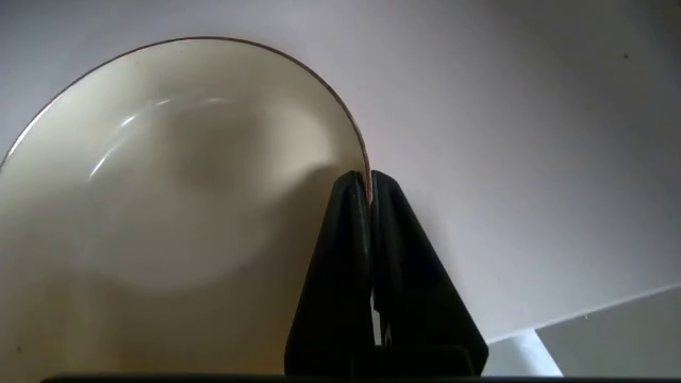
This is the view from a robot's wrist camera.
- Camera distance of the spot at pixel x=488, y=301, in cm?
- 12.3 centimeters.
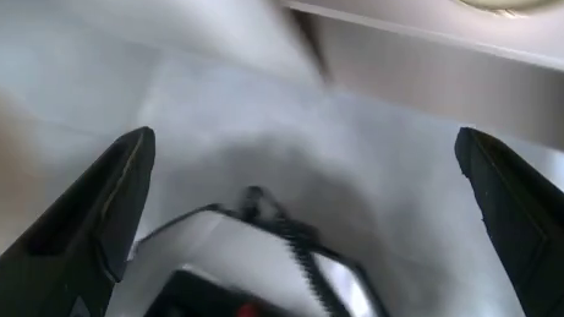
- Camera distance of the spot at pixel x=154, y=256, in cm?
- 84.7 centimeters.
